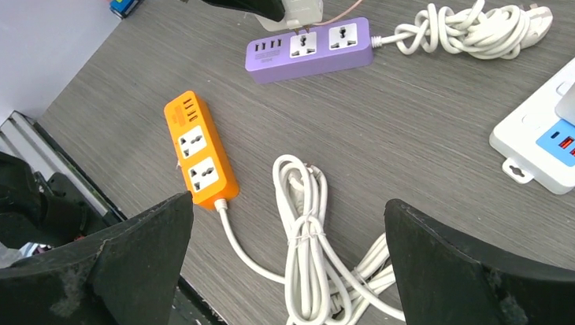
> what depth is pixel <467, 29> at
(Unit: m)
0.343 m.
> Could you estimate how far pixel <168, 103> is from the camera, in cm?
50.7 cm.
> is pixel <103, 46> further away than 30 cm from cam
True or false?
True.
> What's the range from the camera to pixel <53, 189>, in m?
0.504 m.
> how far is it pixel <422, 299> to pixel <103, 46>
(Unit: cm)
67.9 cm.
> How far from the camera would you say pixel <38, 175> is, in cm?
53.9 cm.
